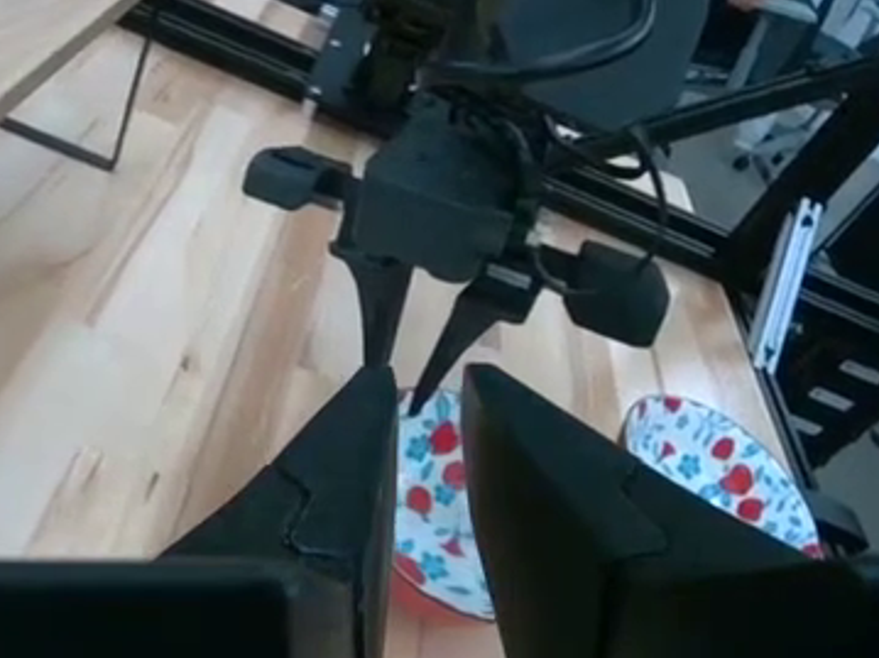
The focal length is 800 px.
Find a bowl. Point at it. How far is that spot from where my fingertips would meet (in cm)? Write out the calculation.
Where the fingertips would meet: pixel (436, 406), depth ≈ 11.0 cm
Bowl: pixel (686, 441), depth ≈ 47.6 cm
Forward = object depth - fingertip depth = 47.6 - 11.0 = 36.6 cm
Right of the fingertips ≈ 18.5 cm
Down from the fingertips ≈ 8.6 cm
Distance = √(forward² + right² + down²) = √(36.6² + 18.5² + 8.6²) = 41.9 cm
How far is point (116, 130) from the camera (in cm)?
55.7
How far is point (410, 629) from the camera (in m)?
0.361
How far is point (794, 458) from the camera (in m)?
0.572
